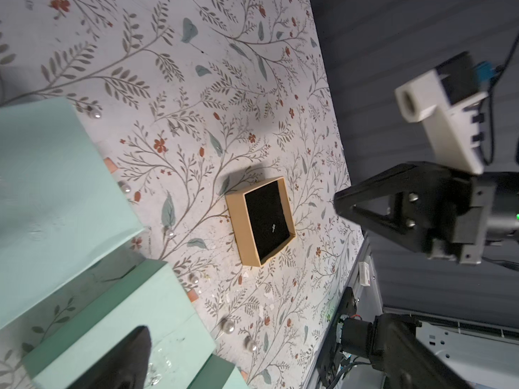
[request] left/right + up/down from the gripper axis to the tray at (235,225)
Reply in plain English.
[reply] You'd move 0.036 metres left and 0.066 metres down.
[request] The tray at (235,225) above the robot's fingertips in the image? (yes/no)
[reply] Yes.
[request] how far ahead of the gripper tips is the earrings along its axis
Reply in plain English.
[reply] It's 0.117 metres.
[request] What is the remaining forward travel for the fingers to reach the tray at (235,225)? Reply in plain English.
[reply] 0.183 metres along the approach axis.
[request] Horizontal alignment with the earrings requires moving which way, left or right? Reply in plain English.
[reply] Left.
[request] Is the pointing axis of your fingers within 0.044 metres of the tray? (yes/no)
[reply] no
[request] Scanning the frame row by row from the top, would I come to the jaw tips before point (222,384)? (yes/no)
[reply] Yes.
